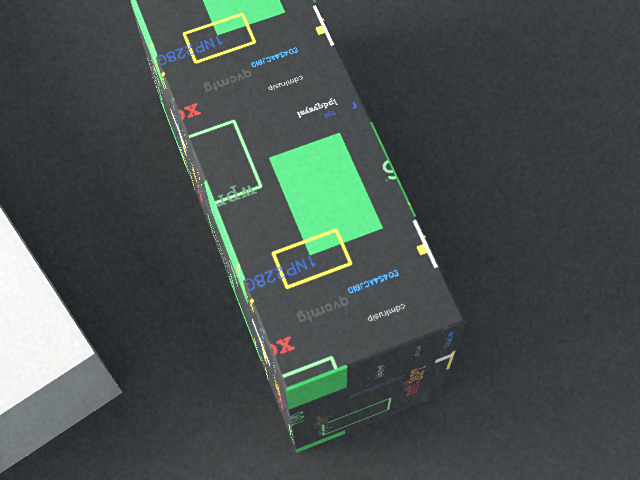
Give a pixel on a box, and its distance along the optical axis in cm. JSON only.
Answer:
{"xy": [303, 211], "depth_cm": 35.8}

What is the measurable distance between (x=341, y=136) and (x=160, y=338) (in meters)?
0.127

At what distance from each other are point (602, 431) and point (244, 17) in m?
0.209

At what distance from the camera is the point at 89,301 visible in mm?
448

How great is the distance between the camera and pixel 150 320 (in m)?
0.445

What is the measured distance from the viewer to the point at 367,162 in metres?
0.364

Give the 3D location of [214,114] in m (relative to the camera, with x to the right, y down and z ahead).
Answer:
(-0.036, -0.043, 0.372)

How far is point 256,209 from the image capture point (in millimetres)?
358

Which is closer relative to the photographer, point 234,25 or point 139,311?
point 234,25

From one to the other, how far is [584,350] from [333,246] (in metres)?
0.139

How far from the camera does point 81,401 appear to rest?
414 mm

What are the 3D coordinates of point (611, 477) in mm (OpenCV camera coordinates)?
(112, 91, 418)

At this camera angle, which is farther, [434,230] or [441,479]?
[434,230]

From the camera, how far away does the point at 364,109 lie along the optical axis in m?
0.372

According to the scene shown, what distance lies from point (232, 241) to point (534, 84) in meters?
0.193

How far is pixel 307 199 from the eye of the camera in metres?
0.360

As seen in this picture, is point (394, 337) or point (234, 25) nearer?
point (394, 337)

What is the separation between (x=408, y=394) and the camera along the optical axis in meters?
0.406
